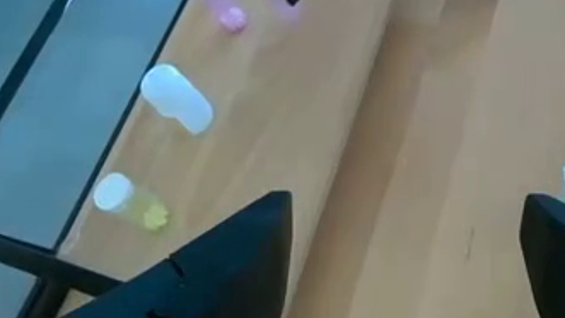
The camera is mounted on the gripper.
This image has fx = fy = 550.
Check: the yellowish bottle at column 128, row 200 lies to the left of the end effector?
(A) Yes
(B) No
-> A
What distance along the pointing axis separates the jaws from the white bottle at column 178, row 98?
(A) 303mm
(B) 429mm
-> A
What is the projected distance from the fingertips to the yellowish bottle at column 128, row 200 along the approach direction?
(A) 243mm
(B) 168mm
-> A
Looking at the image, does the white bottle at column 178, row 98 sit to the right of the end effector?
(A) No
(B) Yes
-> A
